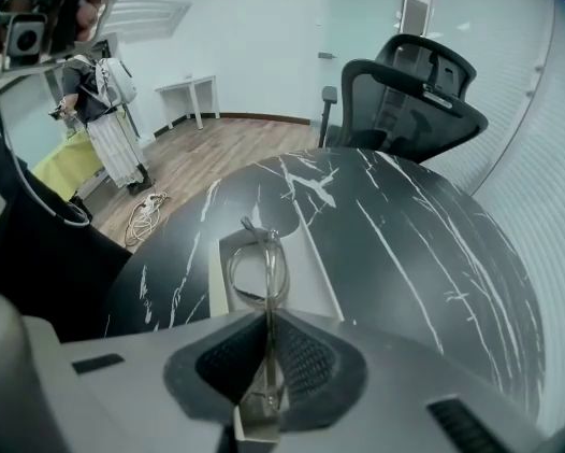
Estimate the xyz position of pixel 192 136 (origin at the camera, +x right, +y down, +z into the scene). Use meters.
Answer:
(-1.191, -1.236, 1.828)

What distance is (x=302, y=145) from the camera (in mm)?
1735

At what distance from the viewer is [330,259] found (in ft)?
0.532

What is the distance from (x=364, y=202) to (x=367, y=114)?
47.5 centimetres

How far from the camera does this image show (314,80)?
166.9 cm

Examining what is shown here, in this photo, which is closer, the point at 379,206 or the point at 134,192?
the point at 379,206

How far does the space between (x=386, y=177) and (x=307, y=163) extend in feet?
0.473

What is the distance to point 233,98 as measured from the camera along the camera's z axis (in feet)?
6.550

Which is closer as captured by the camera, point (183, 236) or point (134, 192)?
point (183, 236)

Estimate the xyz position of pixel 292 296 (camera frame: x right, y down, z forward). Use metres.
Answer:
(0.010, 0.062, 0.138)

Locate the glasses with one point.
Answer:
(260,275)

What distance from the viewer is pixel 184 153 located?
155.6 cm

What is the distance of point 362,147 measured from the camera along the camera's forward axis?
67.2 cm

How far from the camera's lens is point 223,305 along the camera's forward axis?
12.8cm

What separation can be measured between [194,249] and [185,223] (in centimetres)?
4.3

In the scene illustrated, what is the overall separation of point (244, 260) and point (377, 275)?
13.7 cm

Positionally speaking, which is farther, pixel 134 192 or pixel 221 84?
pixel 221 84

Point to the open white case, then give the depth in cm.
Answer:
(315,278), 15.0 cm

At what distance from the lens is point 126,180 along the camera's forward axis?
1.067m
